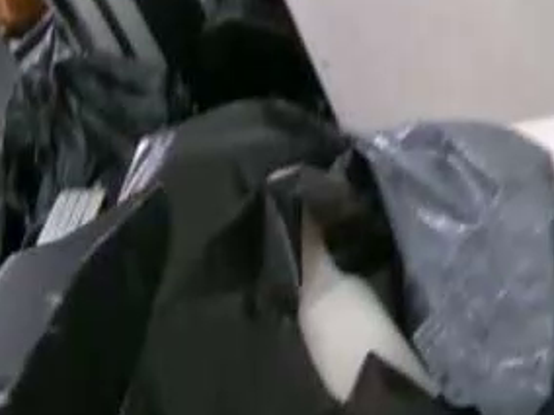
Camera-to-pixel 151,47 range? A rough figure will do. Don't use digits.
One thousand three hundred twelve millimetres.
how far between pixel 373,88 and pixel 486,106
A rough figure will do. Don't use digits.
Two hundred seven millimetres.
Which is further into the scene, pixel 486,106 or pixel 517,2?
Pixel 486,106.
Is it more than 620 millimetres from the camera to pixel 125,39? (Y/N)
Y.
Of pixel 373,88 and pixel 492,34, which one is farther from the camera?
Pixel 373,88.
